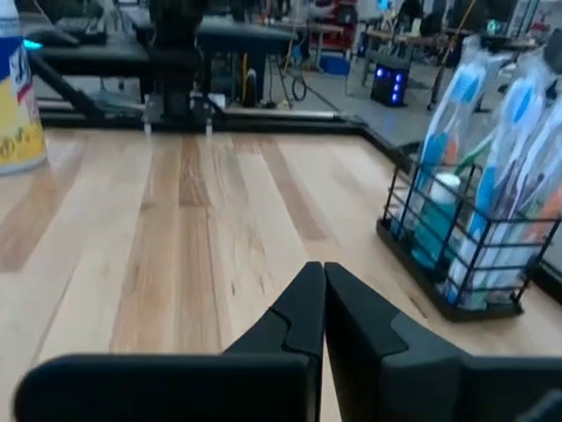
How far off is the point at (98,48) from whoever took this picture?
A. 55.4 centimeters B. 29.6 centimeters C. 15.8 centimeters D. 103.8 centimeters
D.

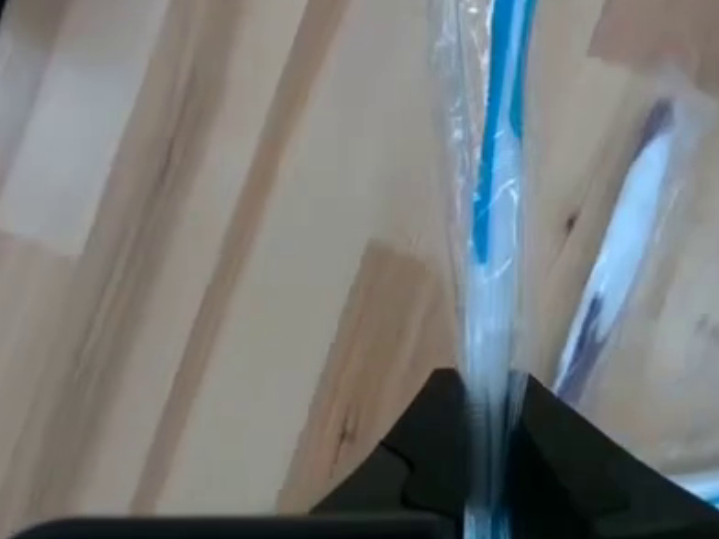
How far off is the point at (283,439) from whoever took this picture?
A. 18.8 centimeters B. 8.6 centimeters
A.

